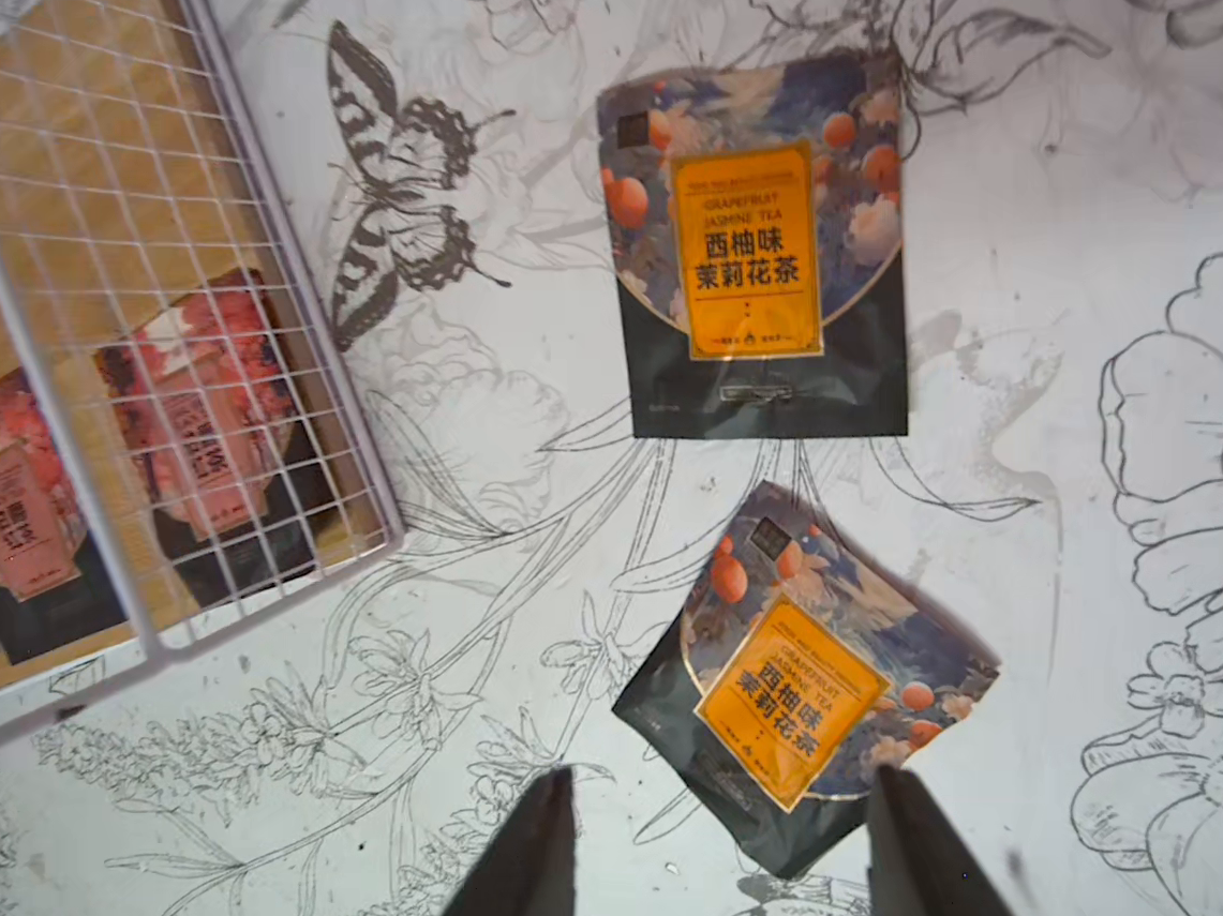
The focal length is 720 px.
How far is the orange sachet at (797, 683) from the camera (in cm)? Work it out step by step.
True span ~ 8.8 cm
Opposite edges: (703, 803), (883, 576)
Span in pixels = sqrt((883 - 703)**2 + (803 - 576)**2) = 290 px
Depth = focal length * true span / span in pixels = 720 * 8.8 / 290 = 21.8 cm
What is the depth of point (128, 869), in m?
0.31
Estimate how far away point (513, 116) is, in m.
0.20
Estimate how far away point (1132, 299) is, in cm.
16.9
